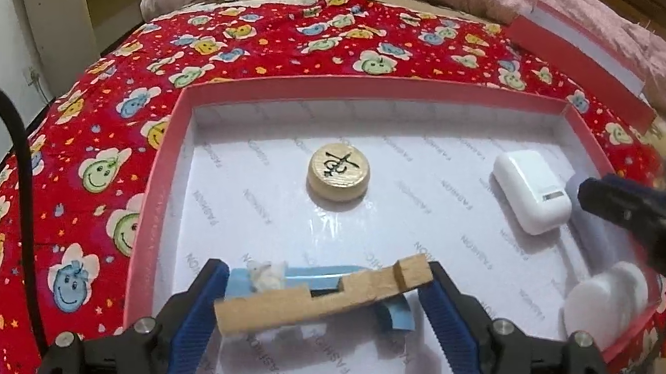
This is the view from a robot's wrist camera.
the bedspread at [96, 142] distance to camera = 0.170 meters
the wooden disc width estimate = 0.030 meters
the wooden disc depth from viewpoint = 0.146 meters
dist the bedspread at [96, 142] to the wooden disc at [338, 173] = 0.171 meters
